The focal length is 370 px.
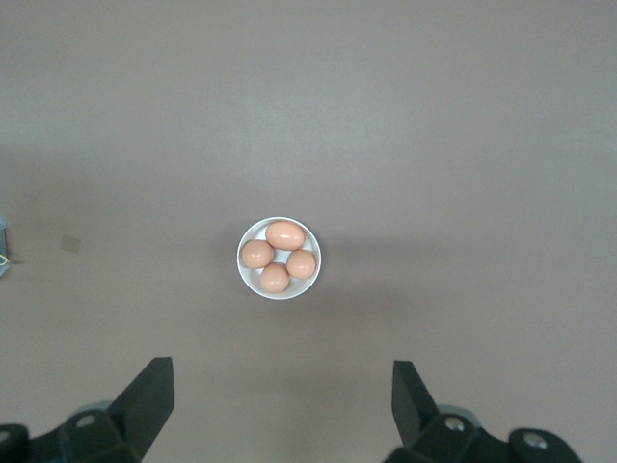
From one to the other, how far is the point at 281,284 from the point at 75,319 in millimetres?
351

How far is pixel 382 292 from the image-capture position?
0.58 meters

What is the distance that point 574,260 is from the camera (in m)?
0.57

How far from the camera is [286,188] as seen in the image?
22.08 inches

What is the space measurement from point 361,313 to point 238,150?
0.31 meters

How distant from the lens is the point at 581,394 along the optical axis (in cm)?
59.6

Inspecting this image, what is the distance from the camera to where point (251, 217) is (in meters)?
0.57

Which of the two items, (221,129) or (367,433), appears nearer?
(221,129)

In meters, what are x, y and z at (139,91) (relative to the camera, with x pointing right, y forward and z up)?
(-0.253, 0.546, 0.209)

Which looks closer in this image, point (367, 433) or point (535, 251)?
point (535, 251)

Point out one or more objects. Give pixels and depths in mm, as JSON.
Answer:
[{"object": "bowl", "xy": [279, 258], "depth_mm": 569}]

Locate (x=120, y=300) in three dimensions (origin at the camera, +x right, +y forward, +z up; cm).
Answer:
(-30.3, 58.9, -10.7)

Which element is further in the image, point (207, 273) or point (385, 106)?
point (207, 273)

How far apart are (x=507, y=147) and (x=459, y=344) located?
0.31m

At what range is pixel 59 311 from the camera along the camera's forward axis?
0.59 metres

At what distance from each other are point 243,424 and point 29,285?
0.41m

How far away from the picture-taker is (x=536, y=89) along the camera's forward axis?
0.54 meters

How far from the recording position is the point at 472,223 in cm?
56.3
